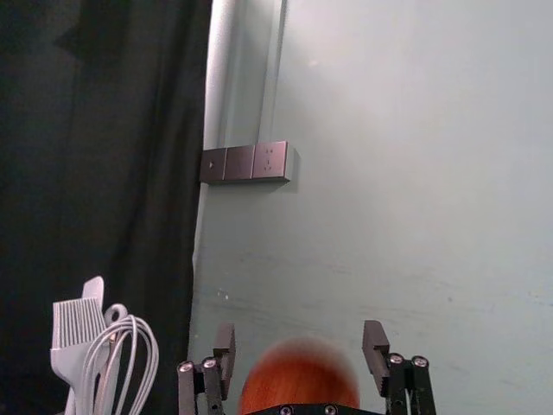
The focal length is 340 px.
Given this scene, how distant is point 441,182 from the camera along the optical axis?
2.079 feet

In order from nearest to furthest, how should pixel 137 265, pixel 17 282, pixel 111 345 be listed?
pixel 111 345, pixel 17 282, pixel 137 265

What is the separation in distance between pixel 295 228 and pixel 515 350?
0.45 metres

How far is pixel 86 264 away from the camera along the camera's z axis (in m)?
0.72

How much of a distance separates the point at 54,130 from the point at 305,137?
529 millimetres

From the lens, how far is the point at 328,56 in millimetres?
790

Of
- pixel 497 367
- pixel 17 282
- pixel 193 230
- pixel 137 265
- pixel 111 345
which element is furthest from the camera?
pixel 193 230

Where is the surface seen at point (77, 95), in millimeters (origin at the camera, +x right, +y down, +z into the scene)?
(-424, -241, 721)

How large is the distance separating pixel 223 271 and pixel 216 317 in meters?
0.12

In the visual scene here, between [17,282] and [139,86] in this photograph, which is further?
[139,86]

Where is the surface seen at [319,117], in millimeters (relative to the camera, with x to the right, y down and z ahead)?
(100, -209, 780)

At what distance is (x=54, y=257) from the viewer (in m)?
0.68

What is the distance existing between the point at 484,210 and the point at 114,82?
31.91 inches

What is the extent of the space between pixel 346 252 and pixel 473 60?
44.3 cm

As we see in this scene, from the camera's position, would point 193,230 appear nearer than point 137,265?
No

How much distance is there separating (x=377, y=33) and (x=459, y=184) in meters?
0.38

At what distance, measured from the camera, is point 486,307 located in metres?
0.57

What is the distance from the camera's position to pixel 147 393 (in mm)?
228

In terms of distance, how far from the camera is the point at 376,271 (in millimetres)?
668

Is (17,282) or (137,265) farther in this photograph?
(137,265)

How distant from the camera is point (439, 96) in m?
0.66

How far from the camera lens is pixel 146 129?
805 mm

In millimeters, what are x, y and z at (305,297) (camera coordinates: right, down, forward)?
(64, 193, 734)
